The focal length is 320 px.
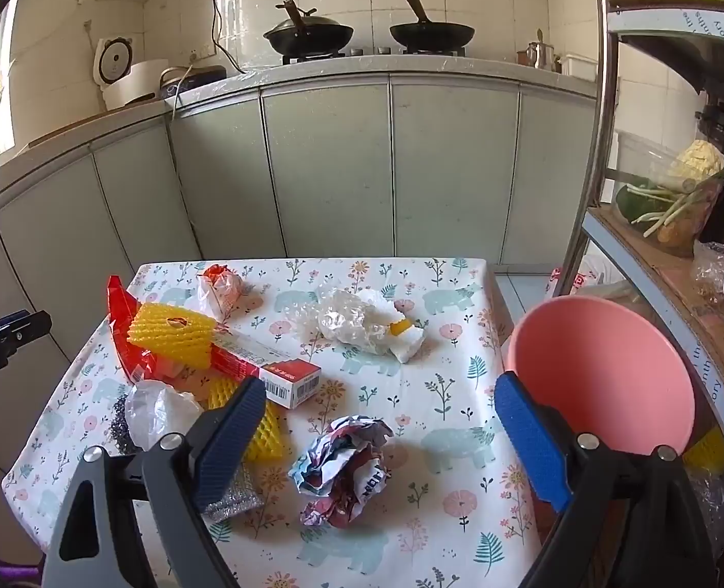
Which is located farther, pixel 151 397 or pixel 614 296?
pixel 614 296

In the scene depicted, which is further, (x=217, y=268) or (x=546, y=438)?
(x=217, y=268)

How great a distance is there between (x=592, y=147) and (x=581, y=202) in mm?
113

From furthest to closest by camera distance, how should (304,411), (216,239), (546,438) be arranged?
(216,239) > (304,411) > (546,438)

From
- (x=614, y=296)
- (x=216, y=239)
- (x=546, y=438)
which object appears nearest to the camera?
(x=546, y=438)

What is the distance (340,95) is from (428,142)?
0.301 metres

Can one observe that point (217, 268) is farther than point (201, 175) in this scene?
No

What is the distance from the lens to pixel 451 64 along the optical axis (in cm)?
69.2

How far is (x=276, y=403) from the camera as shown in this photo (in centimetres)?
25.0

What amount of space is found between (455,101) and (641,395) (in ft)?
2.835

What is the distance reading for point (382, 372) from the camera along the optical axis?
0.272 m

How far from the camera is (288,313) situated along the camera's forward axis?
308mm

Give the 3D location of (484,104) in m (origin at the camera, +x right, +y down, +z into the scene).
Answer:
(0.356, -0.562, 0.761)

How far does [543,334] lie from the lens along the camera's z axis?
30.5cm

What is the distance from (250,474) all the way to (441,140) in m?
0.943

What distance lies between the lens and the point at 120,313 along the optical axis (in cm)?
23.2

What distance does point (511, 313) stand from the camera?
988 mm

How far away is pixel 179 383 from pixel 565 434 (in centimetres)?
30.6

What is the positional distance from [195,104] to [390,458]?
1117 mm

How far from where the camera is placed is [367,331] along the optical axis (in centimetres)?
26.6

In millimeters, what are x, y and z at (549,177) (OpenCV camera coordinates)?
(620, -390, 865)

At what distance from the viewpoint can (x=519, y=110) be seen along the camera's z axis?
2.466 ft

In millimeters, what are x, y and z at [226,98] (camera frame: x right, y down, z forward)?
(-442, -618, 799)
